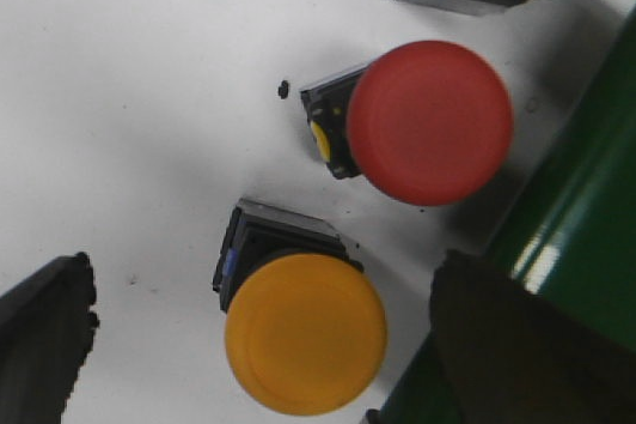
If the red button at [428, 128] had been mistakenly moved to exactly where the yellow cap at [306, 329] is, which way would it need to go back in the image, left or right?
right
Suppose a detector swapped the horizontal pixel positions of the yellow cap at [306, 329] and the red button at [428, 128], with x growing rightward. Would the x-value it gives the yellow cap at [306, 329] be too small or too large?
too large
